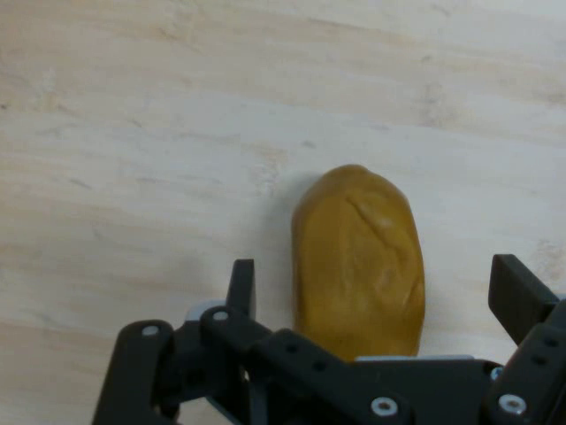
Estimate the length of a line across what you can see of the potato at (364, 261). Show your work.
Real span ≈ 4.7 cm
Edges: (293, 264), (422, 260)
Apparent span = √((422 − 293)² + (264 − 260)²) = 129 px
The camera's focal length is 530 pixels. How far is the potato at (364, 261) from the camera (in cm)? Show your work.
Distance from the camera = focal length × real span / apparent span = 530 × 4.7 / 129 = 19.3 cm
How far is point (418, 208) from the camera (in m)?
0.24
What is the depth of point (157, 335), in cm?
12.7
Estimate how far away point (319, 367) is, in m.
0.11
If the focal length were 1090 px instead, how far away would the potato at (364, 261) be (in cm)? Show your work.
Distance from the camera = focal length × real span / apparent span = 1090 × 4.7 / 129 = 39.7 cm
